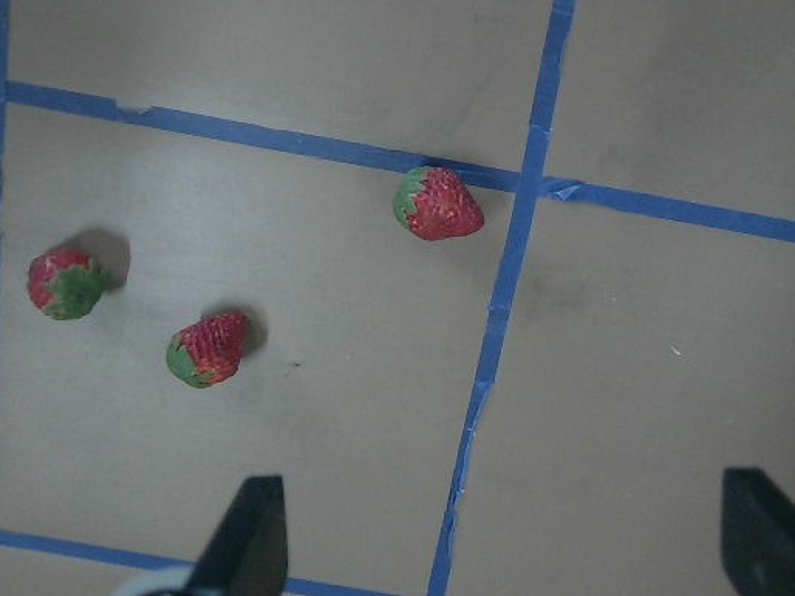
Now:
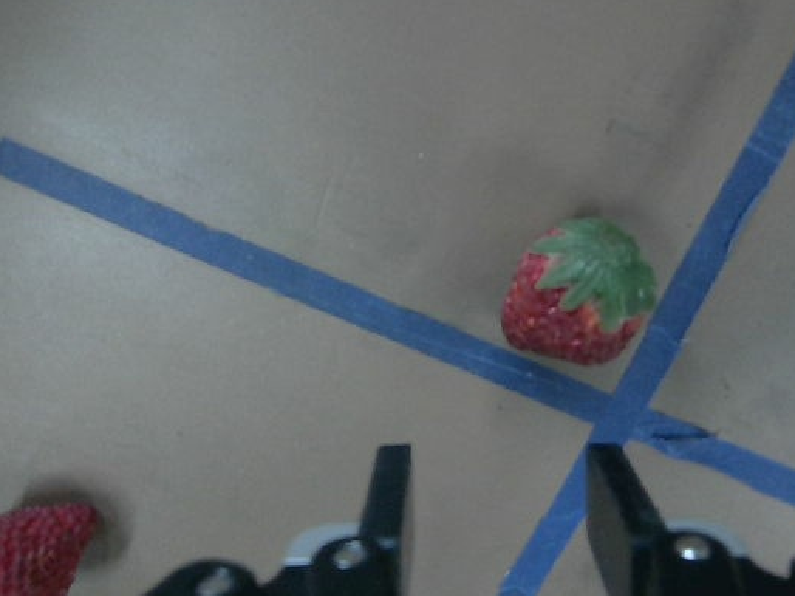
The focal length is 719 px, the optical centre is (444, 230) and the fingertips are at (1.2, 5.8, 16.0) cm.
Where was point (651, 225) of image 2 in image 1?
[514, 67]
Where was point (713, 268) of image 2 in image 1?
[555, 84]
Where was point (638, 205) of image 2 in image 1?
[503, 58]
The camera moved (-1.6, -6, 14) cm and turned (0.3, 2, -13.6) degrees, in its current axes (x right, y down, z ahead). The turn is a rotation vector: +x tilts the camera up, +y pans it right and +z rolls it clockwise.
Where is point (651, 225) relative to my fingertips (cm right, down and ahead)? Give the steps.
Same point in image 1: (514, 67)
Lens distortion: small
With the camera's turn undone = (514, 67) rotated by (-0.3, -2, 13.6) degrees = (525, 89)
Parallax in y = 89 - 225 = -136 px
Pixels from centre = 89 - 230 = -141 px
Depth = (focal length * move down - pixels from centre * move ahead) / parallax = (719 * (-6) - (-141) * 14) / (-136) = (-4314 - (-1974)) / (-136) = -2340 / (-136) = 17.2 cm
Right of the camera = (x - centre x) * depth / focal length = (651 - 444) * 17.2 / 719 = 5.0 cm
Down from the camera = (y - centre y) * depth / focal length = (225 - 230) * 17.2 / 719 = -0.1 cm
From the fingertips = (right, down, depth) - fingertips = (5.0, -0.1, 17.2) - (1.2, 5.8, 16.0) = (3.8, -5.9, 1.2) cm
Between the fingers? no
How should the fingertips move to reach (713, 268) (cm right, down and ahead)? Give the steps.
Same point in image 1: (555, 84)
Lens distortion: small
With the camera's turn undone = (555, 84) rotated by (-0.3, -2, 13.6) degrees = (560, 116)
Parallax in x = 560 - 713 = -153 px
Pixels from centre = 560 - 444 = 116 px
Depth = (focal length * move right - pixels from centre * move ahead) / parallax = (719 * (-1.6) - 116 * 14) / (-153) = (-1150.4 - 1624) / (-153) = -2774.4 / (-153) = 18.1 cm
Right of the camera = (x - centre x) * depth / focal length = (713 - 444) * 18.1 / 719 = 6.8 cm
Down from the camera = (y - centre y) * depth / focal length = (268 - 230) * 18.1 / 719 = 1.0 cm
From the fingertips = (right, down, depth) - fingertips = (6.8, 1.0, 18.1) - (1.2, 5.8, 16.0) = (5.6, -4.8, 2.1) cm
Between the fingers? no
